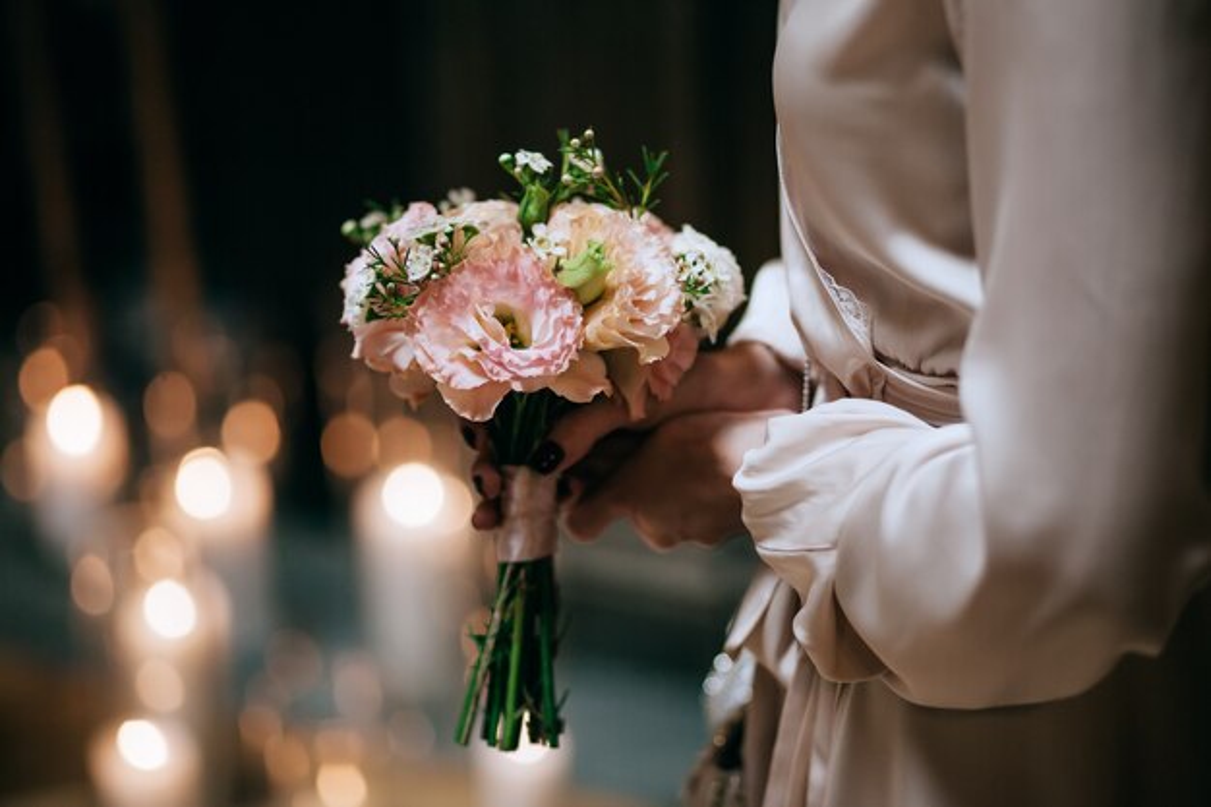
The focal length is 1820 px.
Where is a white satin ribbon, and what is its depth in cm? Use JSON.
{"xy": [527, 517], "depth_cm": 73.4}
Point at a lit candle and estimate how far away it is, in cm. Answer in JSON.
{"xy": [414, 575], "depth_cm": 136.2}
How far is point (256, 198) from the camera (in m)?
1.81
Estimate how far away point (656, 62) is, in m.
1.42
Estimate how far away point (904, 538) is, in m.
0.57
